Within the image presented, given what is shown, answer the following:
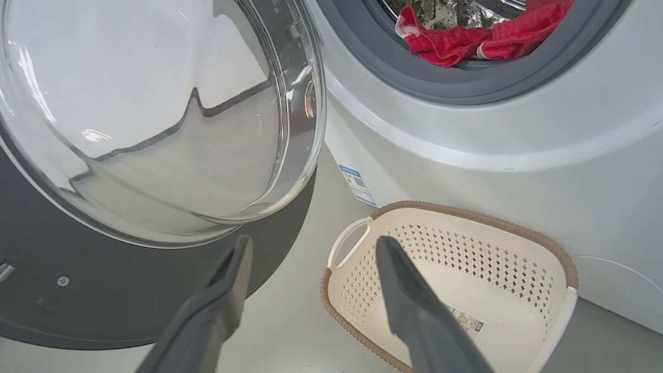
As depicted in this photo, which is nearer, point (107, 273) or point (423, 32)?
point (107, 273)

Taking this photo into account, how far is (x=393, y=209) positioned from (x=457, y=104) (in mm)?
201

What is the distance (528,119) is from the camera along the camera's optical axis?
0.994 feet

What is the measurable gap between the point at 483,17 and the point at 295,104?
398 mm

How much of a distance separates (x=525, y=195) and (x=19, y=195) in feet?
1.44

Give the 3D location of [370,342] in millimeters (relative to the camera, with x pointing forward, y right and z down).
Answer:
(354, 44, 178)

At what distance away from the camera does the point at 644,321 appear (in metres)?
0.35

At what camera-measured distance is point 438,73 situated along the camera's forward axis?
1.220ft

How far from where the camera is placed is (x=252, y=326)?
56.5 centimetres

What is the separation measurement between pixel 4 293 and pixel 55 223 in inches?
1.89

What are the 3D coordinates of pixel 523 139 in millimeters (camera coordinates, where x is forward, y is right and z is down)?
(318, 186, -46)

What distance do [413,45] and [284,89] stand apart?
0.654 ft

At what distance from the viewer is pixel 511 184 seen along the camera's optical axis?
1.161 ft

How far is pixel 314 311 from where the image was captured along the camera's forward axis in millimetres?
543

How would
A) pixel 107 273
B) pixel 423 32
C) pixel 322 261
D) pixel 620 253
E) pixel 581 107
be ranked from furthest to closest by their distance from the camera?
1. pixel 322 261
2. pixel 423 32
3. pixel 620 253
4. pixel 581 107
5. pixel 107 273

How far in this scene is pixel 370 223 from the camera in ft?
1.63

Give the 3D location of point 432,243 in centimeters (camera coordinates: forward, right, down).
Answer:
(51.1, 15.9, 9.2)

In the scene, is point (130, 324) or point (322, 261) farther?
point (322, 261)

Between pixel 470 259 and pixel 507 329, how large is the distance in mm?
101

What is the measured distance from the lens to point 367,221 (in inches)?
19.46

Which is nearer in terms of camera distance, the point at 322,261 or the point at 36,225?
the point at 36,225

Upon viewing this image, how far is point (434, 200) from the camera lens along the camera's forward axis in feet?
1.57

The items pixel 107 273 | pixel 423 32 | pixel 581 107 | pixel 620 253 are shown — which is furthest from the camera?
pixel 423 32
